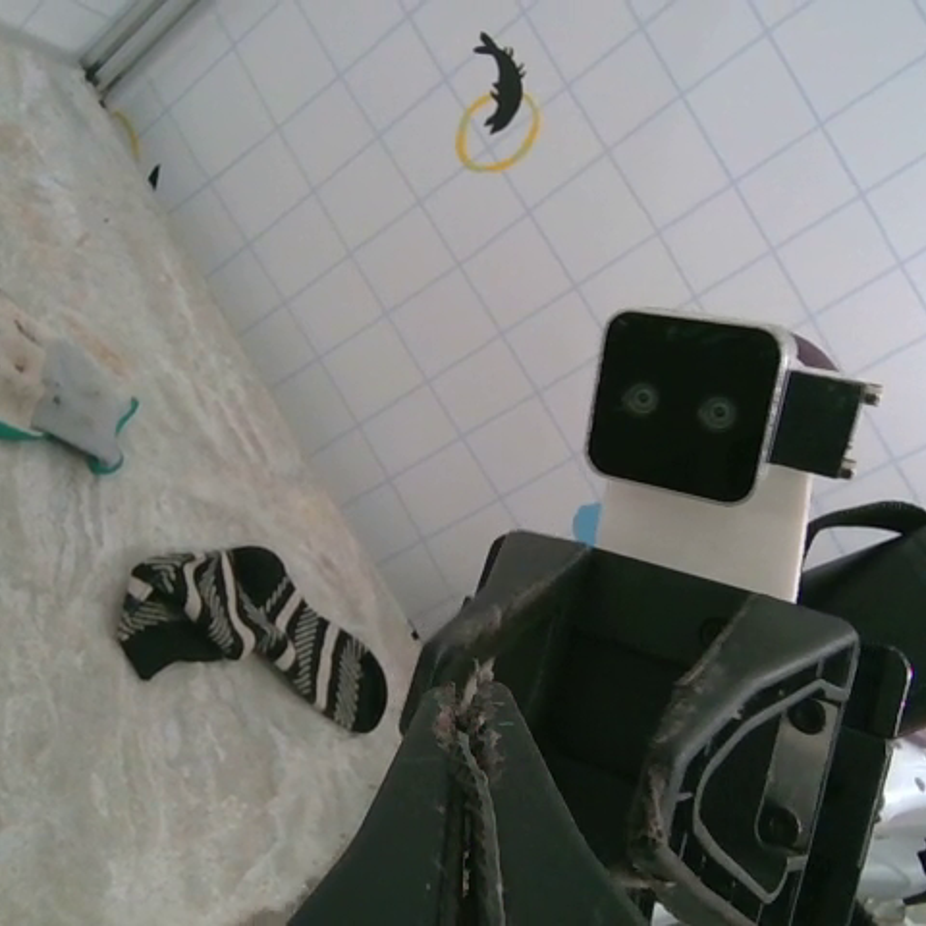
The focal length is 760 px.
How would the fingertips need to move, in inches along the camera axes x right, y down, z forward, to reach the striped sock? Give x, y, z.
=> (-5.3, 3.0, 16.1)
